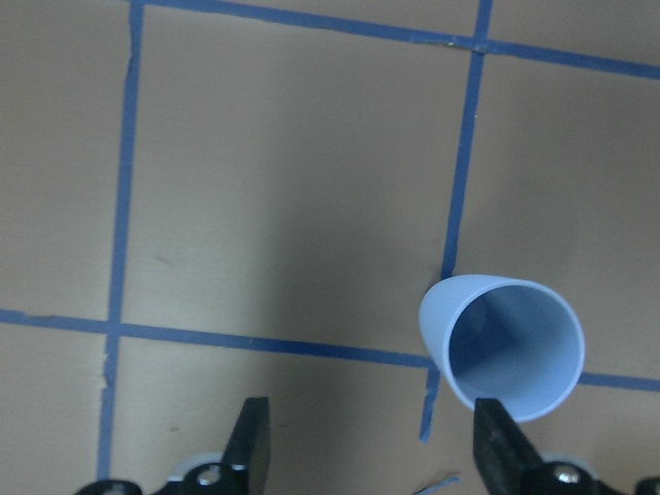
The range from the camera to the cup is 34.5 centimetres.
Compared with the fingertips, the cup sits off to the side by 11.1 centimetres right.
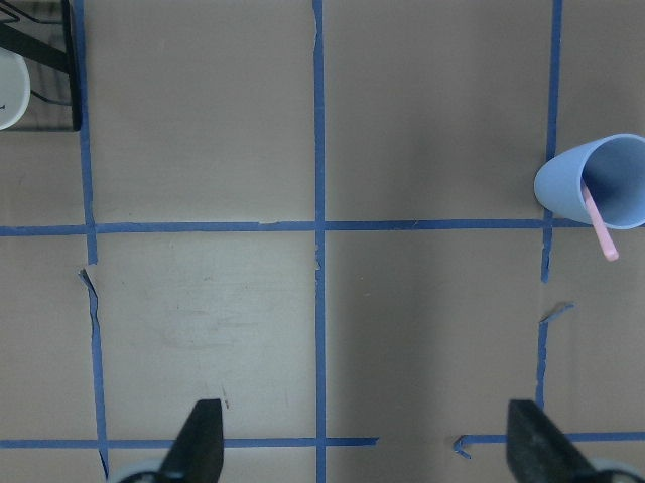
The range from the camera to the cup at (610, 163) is 43.7 centimetres.
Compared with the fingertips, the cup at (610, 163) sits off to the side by 25.2 centimetres right.
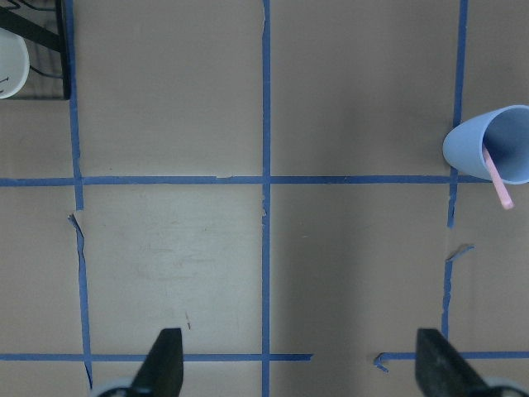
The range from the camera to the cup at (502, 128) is 43.8 centimetres.
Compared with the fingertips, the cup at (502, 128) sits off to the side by 25.5 centimetres right.
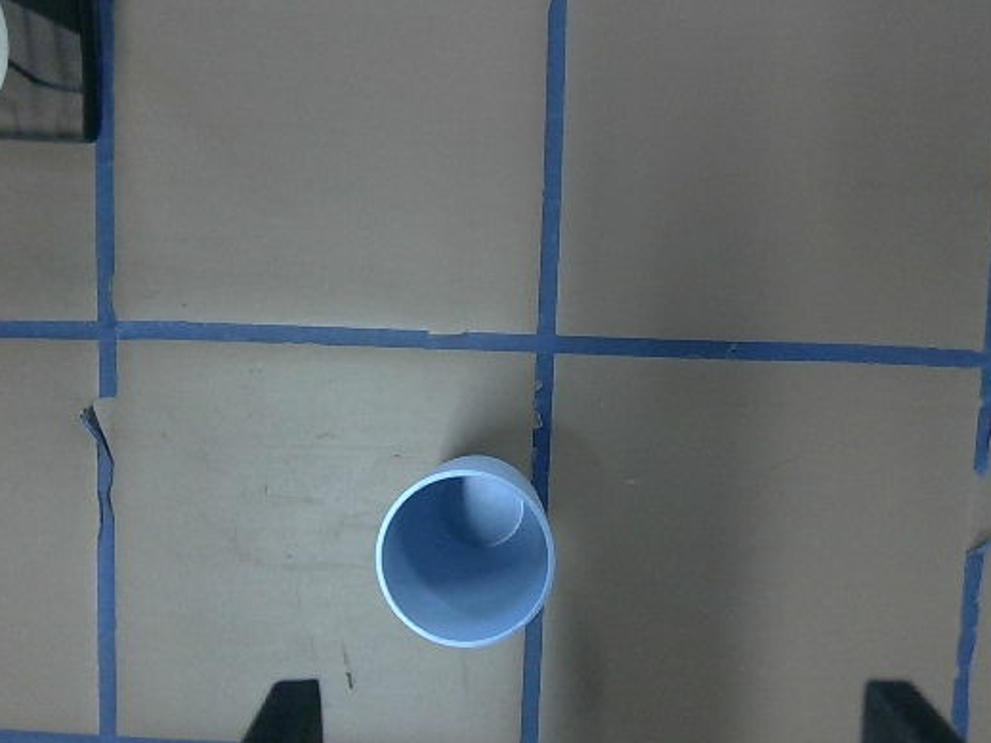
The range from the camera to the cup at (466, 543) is 48.9 centimetres.
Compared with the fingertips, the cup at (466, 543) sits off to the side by 4.3 centimetres left.
